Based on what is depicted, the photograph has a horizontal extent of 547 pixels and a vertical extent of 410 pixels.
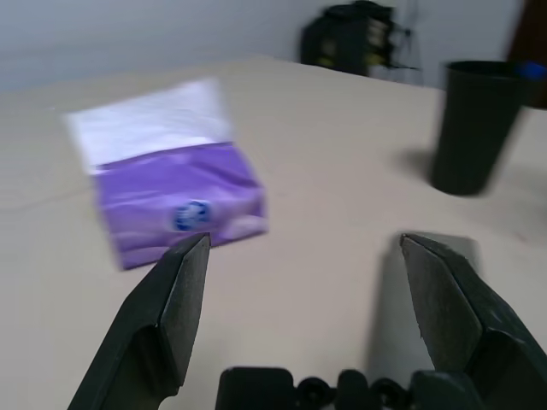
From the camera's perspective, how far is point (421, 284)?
102mm

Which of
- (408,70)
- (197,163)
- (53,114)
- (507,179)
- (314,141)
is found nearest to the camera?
(197,163)

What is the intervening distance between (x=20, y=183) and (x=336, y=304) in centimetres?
38.0

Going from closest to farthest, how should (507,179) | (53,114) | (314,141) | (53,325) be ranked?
(53,325), (507,179), (314,141), (53,114)

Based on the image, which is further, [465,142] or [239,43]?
[239,43]

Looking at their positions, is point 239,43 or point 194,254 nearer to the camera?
point 194,254

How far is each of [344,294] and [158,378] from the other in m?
0.168

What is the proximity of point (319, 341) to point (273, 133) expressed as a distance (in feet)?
1.153

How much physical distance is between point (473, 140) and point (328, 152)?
17.0cm

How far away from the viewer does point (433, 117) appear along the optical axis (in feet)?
1.762

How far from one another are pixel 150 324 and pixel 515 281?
0.830ft

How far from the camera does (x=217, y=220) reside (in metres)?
0.259

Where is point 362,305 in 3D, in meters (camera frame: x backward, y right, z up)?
(-0.219, 0.058, -0.065)

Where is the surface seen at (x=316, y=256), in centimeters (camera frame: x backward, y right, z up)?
(-26.2, 3.3, -3.9)

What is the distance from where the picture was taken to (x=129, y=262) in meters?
0.251

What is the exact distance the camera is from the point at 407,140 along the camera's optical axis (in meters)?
0.456

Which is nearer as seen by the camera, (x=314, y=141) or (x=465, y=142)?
(x=465, y=142)

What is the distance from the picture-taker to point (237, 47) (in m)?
1.525

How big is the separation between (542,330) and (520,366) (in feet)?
0.586

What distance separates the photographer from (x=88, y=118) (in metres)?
0.250

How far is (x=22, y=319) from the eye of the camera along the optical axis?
0.714 ft

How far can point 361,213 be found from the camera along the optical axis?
0.310 metres

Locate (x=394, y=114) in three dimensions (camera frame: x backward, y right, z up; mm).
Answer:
(-551, 198, 150)
